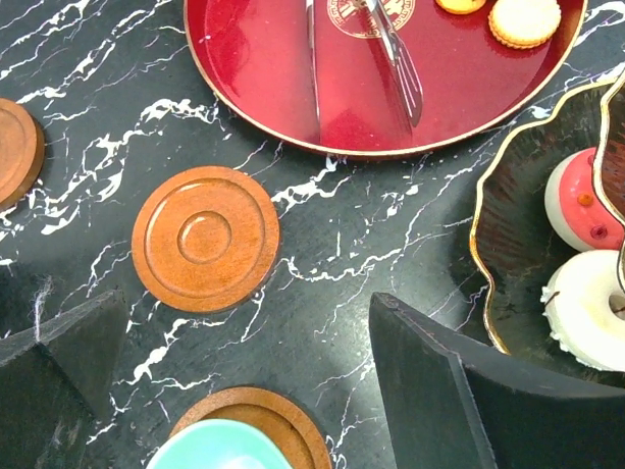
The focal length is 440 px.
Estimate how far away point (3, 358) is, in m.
0.087
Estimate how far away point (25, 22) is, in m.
0.416
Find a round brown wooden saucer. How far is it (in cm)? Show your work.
Pixel: (205, 233)
Opposite edges: (133, 239), (278, 239)
Apparent span = 278 - 133 = 145 px
Actual span ≈ 10.8 cm
Distance = focal length × actual span / apparent span = 440 × 10.8 / 145 = 32.8 cm
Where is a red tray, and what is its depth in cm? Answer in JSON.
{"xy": [481, 76], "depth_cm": 32.8}
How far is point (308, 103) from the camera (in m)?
0.342
